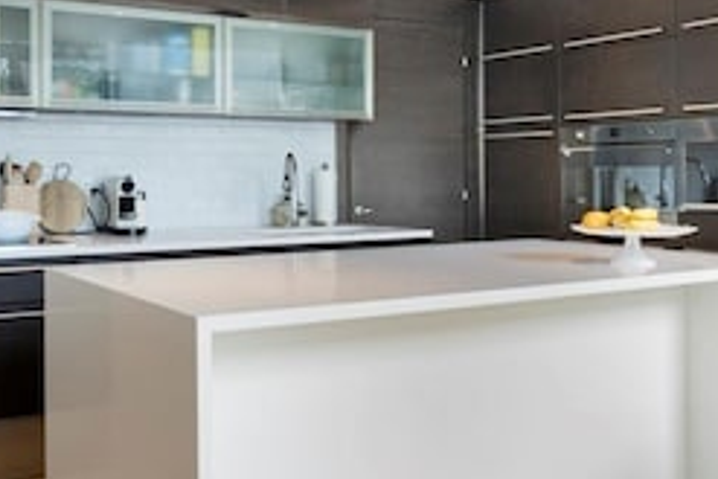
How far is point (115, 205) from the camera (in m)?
4.652
